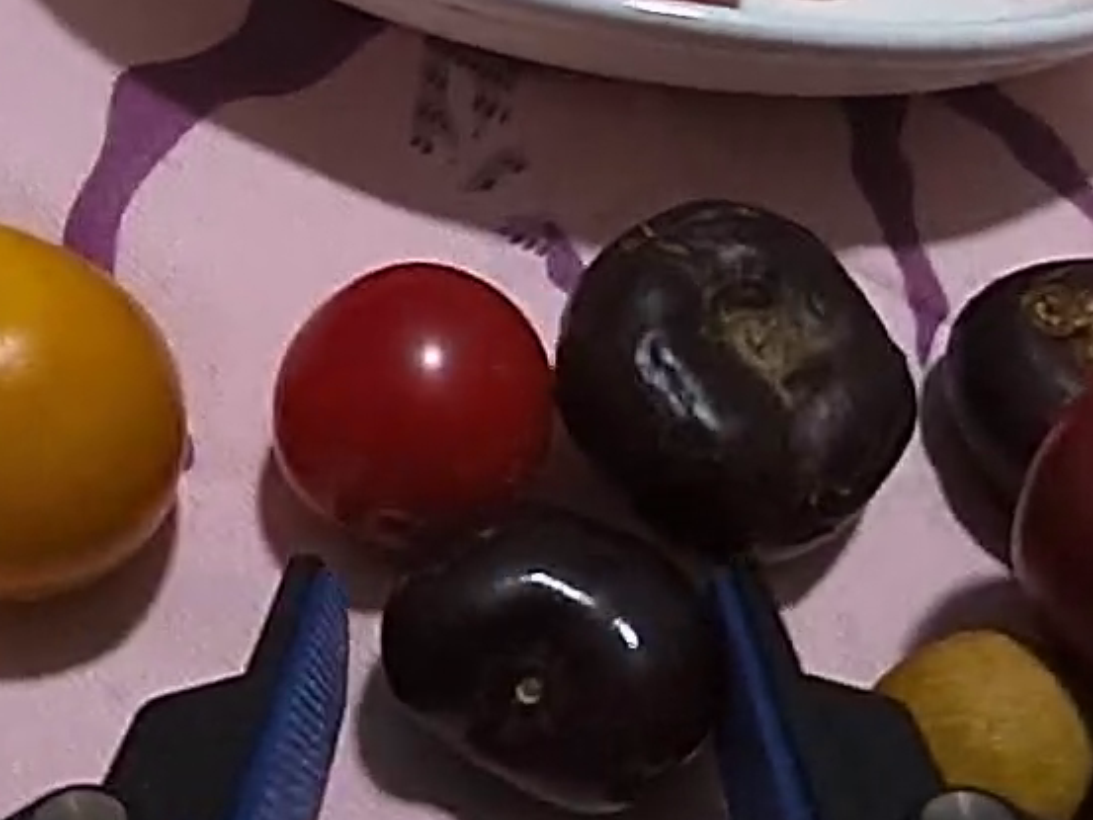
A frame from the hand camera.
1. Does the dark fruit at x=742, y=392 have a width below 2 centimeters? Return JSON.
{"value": false}
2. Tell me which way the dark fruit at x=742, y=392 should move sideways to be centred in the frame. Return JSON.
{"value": "left"}
